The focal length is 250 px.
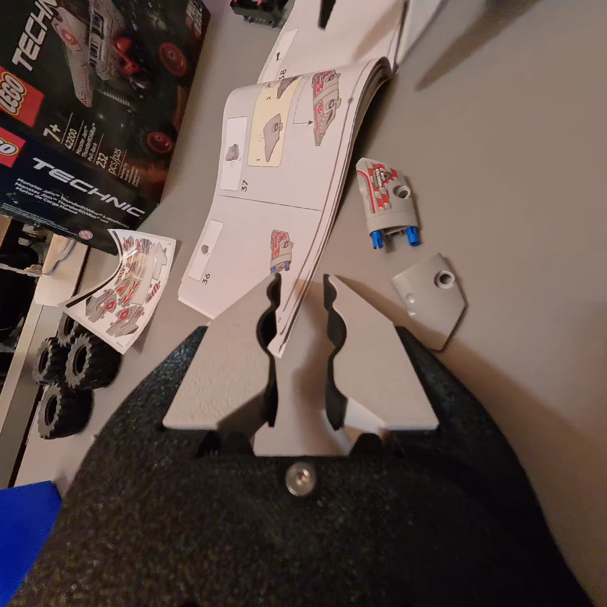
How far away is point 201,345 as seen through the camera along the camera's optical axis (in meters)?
0.087

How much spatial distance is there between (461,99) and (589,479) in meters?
0.177

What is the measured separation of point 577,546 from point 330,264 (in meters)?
0.147

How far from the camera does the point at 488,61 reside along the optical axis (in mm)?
133

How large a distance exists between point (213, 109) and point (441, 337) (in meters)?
0.310

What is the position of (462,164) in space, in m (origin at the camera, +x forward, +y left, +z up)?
(0.130, -0.081, 0.071)

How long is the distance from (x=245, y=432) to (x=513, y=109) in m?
0.182

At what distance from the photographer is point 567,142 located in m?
0.109

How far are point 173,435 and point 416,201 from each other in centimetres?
14.8

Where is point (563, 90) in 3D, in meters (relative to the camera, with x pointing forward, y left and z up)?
(0.114, -0.117, 0.096)

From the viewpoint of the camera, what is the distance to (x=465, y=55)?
141mm

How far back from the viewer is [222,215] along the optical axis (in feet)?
0.717

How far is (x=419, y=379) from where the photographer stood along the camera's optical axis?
0.075 metres

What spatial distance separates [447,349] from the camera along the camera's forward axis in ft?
0.380

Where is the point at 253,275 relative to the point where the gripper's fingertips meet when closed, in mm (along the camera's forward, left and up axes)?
(33, 36, 6)

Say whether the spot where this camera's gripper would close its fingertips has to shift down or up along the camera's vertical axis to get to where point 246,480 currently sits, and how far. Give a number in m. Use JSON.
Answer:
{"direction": "down", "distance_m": 0.049}

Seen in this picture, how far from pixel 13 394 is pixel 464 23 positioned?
0.661 m

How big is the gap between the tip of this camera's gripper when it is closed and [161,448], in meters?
0.111

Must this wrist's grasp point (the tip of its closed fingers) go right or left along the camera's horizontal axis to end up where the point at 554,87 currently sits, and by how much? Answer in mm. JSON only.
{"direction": "right", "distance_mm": 114}

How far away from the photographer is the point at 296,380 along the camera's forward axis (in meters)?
0.151

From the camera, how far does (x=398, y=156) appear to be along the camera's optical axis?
14.9 centimetres

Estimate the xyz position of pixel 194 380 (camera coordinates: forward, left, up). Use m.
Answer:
(0.074, 0.032, -0.023)

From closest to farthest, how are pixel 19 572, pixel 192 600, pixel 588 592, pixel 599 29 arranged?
pixel 192 600 < pixel 588 592 < pixel 599 29 < pixel 19 572

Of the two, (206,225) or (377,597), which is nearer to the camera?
(377,597)

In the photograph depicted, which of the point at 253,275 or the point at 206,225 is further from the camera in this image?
the point at 206,225

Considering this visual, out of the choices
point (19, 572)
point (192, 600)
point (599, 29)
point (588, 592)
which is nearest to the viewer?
point (192, 600)

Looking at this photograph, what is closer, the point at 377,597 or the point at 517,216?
the point at 377,597
